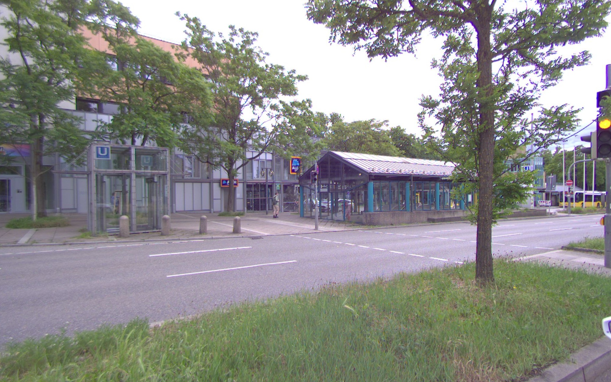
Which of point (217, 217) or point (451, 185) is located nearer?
point (451, 185)

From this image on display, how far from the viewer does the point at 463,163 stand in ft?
15.3

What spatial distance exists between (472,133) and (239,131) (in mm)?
26944

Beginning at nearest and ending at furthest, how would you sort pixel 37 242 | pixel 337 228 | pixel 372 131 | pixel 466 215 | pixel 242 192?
1. pixel 466 215
2. pixel 37 242
3. pixel 337 228
4. pixel 242 192
5. pixel 372 131

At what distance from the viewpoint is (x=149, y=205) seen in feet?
48.2

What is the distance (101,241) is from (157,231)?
217 centimetres

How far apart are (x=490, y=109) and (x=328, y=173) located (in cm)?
2124

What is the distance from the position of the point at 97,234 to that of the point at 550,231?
60.1ft

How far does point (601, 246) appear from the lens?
842cm

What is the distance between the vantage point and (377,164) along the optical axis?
813 inches

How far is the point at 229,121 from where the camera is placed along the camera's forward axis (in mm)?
26200

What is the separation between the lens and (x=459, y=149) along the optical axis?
14.8ft

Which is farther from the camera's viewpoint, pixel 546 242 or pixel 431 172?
pixel 431 172

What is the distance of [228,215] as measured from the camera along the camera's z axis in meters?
22.9

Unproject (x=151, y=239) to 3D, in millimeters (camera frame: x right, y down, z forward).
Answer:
(-5733, 1726, 11880)

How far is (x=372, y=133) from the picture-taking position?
111ft

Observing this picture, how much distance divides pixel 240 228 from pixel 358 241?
6665 millimetres

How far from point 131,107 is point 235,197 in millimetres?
15659

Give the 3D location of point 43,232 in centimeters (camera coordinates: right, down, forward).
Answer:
(-1027, 157, 1259)

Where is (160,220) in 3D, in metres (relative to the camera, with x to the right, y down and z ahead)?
(-5.85, 1.14, 12.91)

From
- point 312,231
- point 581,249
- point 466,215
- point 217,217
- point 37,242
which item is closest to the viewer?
point 466,215

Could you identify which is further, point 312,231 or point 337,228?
point 337,228

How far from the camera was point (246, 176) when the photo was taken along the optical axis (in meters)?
31.7
